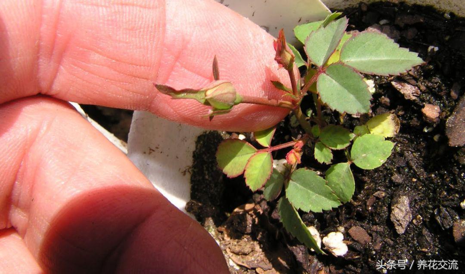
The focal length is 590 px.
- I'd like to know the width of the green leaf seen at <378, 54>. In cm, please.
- ~0.7 cm
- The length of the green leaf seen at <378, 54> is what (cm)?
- ~1.4 cm
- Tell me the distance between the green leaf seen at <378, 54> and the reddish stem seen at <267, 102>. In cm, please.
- ~2.1 cm
